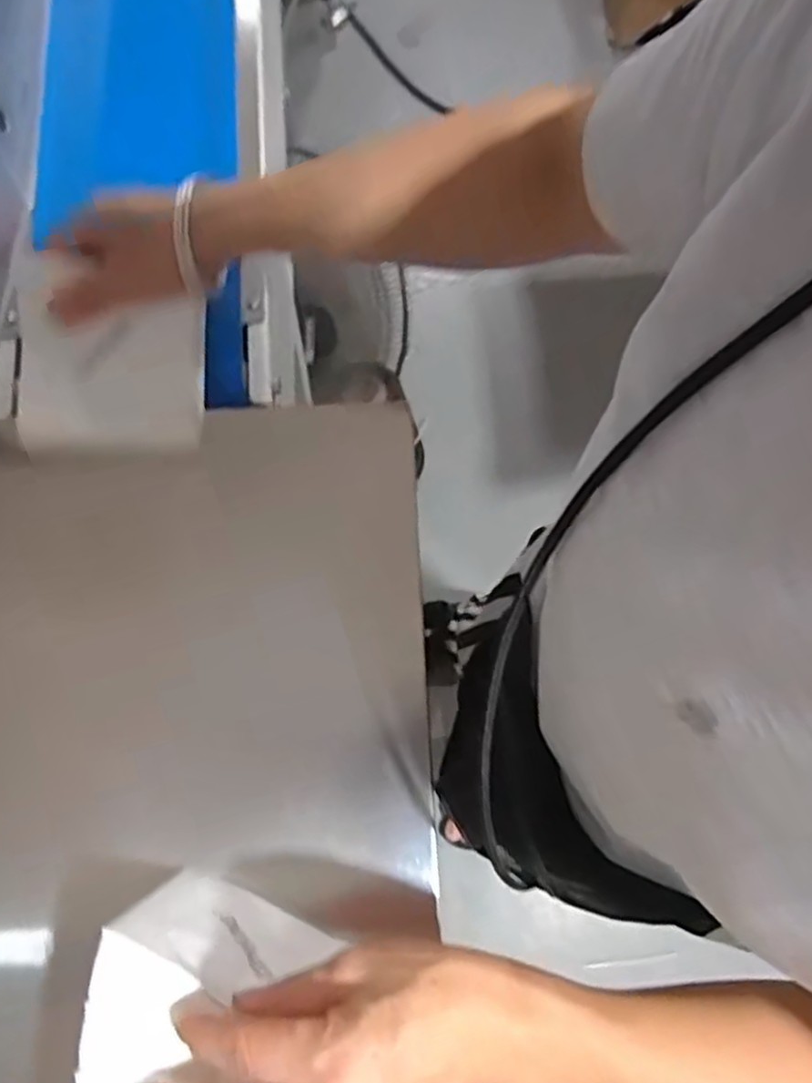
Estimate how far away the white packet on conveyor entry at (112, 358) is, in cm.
49.0
